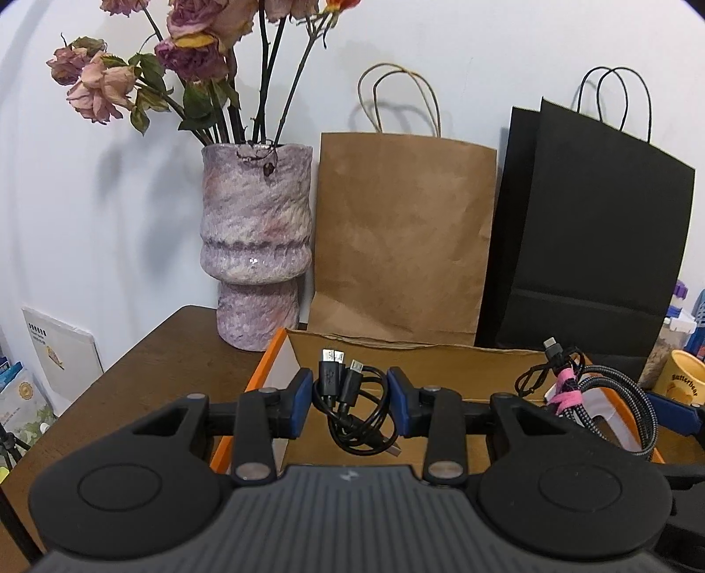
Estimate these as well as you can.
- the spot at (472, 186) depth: 13.0 in
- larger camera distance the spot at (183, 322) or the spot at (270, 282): the spot at (183, 322)
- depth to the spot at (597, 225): 10.7 in
